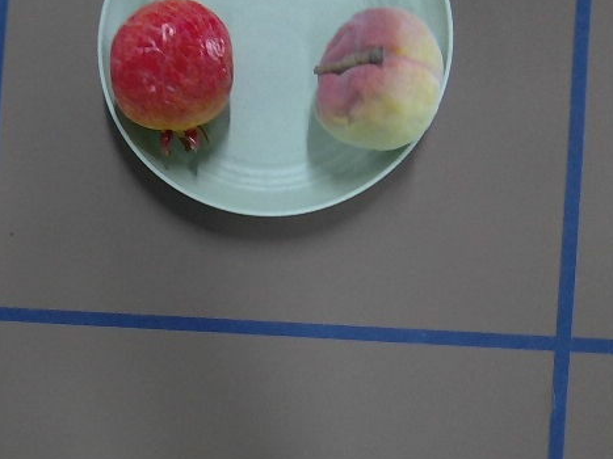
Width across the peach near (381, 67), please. ~7.3 centimeters
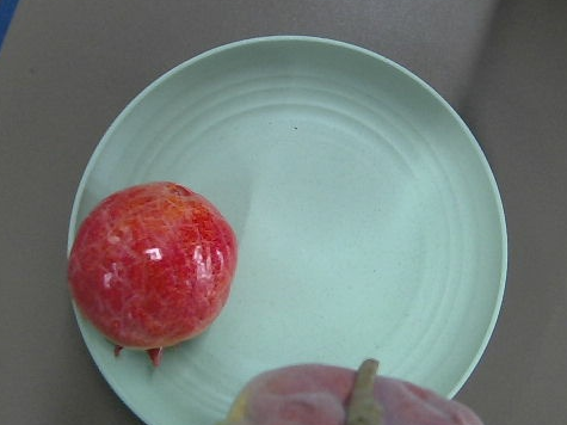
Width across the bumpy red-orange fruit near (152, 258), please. ~7.5 centimeters
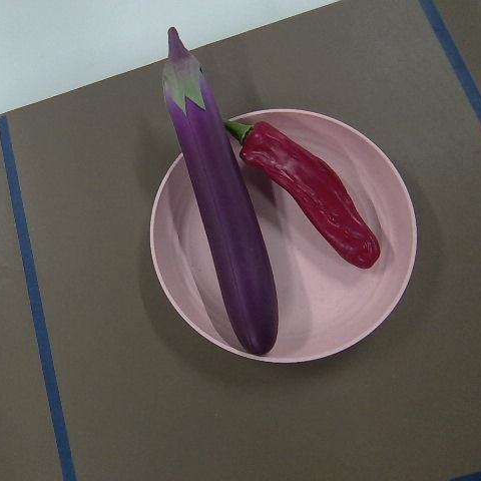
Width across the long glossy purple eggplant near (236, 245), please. ~3.8 centimeters
